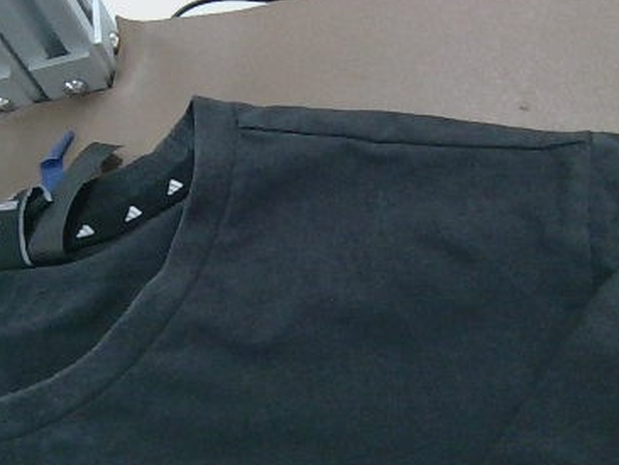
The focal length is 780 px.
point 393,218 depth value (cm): 27.9
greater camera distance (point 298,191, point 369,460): point 298,191
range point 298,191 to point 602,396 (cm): 12.2
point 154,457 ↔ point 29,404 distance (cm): 5.0
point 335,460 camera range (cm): 24.7
